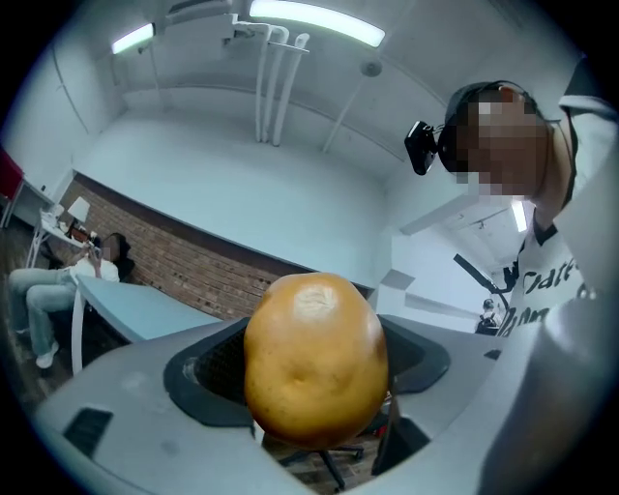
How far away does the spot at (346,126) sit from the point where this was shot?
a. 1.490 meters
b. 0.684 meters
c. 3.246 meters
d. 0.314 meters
a. 1.490 meters
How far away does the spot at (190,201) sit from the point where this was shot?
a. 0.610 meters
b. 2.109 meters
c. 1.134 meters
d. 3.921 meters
c. 1.134 meters
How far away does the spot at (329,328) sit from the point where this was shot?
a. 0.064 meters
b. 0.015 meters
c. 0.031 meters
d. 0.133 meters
a. 0.064 meters
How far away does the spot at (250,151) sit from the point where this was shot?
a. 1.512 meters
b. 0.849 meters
a. 1.512 meters
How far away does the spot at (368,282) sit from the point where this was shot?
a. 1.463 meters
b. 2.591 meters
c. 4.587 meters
a. 1.463 meters
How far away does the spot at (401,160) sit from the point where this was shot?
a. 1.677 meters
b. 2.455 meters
a. 1.677 meters
